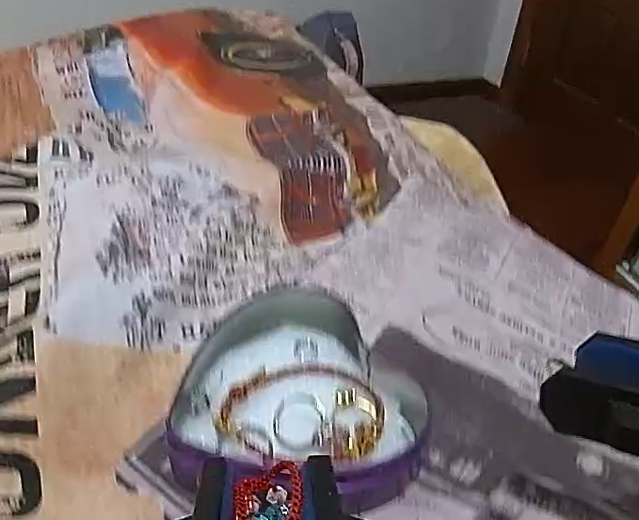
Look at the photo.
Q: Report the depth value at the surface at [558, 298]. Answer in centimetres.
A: In this image, the depth of the surface at [558, 298] is roughly 32.9 cm.
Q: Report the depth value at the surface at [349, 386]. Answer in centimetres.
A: In this image, the depth of the surface at [349, 386] is roughly 23.4 cm.
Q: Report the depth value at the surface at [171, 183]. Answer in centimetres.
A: In this image, the depth of the surface at [171, 183] is roughly 35.2 cm.
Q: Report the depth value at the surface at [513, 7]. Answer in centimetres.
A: In this image, the depth of the surface at [513, 7] is roughly 197.5 cm.
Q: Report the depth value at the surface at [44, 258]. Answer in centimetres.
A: In this image, the depth of the surface at [44, 258] is roughly 27.9 cm.
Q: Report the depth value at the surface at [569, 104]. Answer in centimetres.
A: In this image, the depth of the surface at [569, 104] is roughly 190.4 cm.
